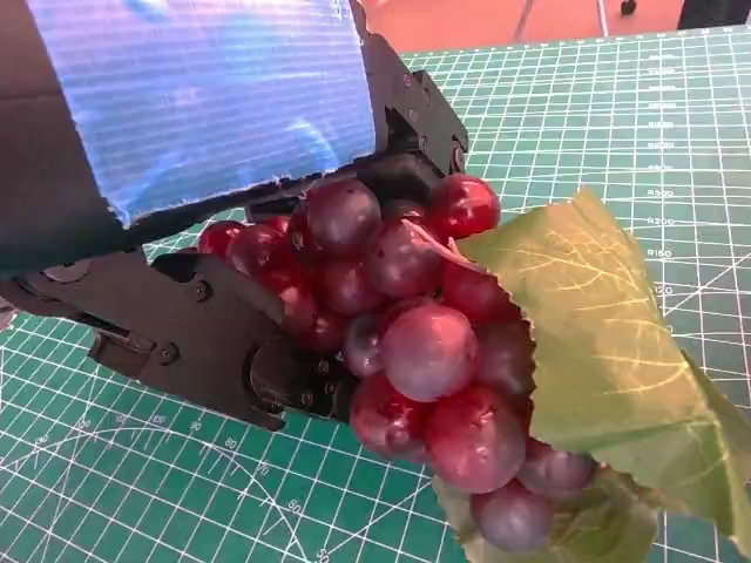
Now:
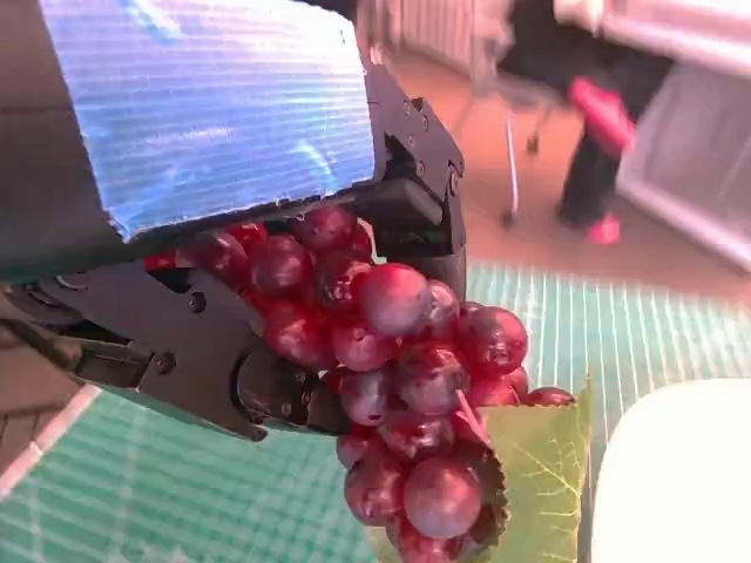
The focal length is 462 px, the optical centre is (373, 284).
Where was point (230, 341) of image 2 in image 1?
moved
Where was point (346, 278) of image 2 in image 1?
moved
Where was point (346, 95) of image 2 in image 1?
moved
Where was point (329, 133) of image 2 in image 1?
moved
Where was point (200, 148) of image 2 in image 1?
moved
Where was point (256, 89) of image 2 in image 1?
moved
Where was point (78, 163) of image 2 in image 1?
on the gripper
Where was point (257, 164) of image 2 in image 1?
moved
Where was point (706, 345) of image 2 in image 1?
out of view
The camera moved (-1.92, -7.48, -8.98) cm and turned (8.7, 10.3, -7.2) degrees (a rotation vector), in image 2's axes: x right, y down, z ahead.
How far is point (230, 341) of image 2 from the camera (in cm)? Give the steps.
Match in image 1: it moved, so can't triangulate
Depth by eye ≈ 8.6 cm
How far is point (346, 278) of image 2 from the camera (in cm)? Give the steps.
Match in image 1: it moved, so can't triangulate
Depth by eye ≈ 9.7 cm
